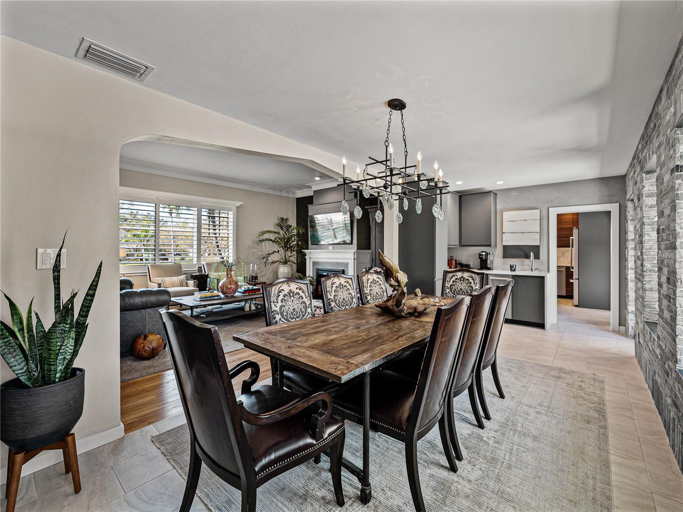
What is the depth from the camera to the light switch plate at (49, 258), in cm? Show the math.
Edge pixels: (36, 258), (66, 258)
True size parallel to the image plane ≈ 17.1 cm
Size in the image = 66 - 36 = 30 px
Focal length ≈ 320 px
Depth = focal length · true size / size in the image = 320 · 17.1 / 30 = 182.4 cm
